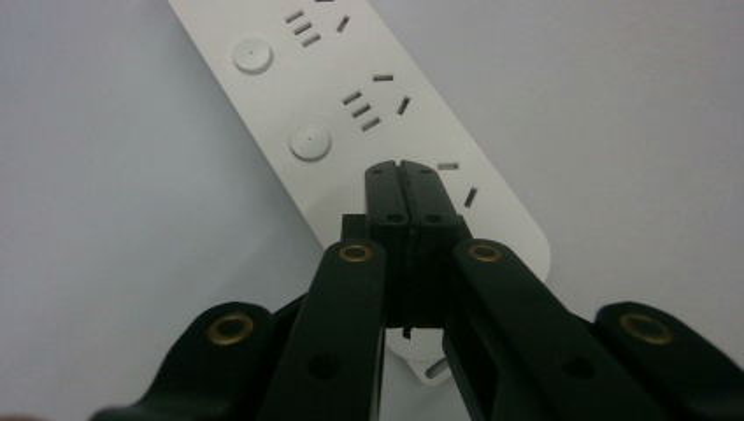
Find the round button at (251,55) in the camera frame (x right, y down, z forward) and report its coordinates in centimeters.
(-4.6, -6.0, 14.6)

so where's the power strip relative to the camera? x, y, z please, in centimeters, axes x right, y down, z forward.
(-1.1, -3.8, 14.3)

